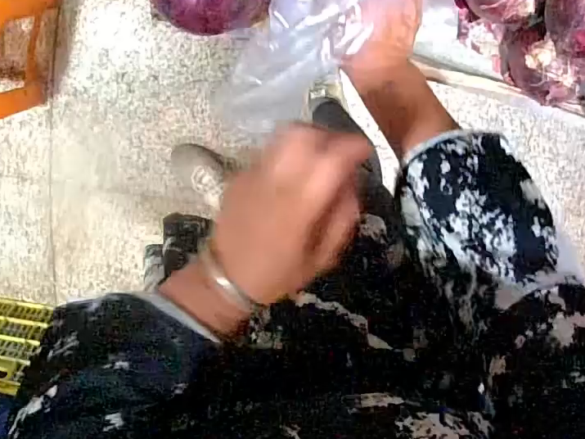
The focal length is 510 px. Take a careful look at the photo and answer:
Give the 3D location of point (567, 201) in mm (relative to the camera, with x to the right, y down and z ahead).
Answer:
(795, -58, 1304)

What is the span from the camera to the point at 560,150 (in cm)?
122.7

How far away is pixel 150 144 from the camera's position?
116.8cm

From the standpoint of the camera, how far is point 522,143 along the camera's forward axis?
3.981 ft

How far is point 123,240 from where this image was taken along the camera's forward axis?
1270 mm

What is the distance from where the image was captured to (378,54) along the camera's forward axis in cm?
37.3

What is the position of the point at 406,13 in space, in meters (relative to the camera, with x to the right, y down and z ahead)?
(0.093, -0.172, 0.387)

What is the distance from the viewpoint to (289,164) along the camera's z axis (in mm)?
273

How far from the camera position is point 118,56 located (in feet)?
3.535

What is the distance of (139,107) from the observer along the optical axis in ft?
3.726

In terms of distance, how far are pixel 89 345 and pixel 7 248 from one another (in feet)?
3.820

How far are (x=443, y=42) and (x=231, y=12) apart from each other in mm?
216

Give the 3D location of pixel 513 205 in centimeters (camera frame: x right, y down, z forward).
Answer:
(15.0, -1.1, 32.1)

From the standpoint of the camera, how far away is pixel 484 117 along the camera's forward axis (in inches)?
46.51
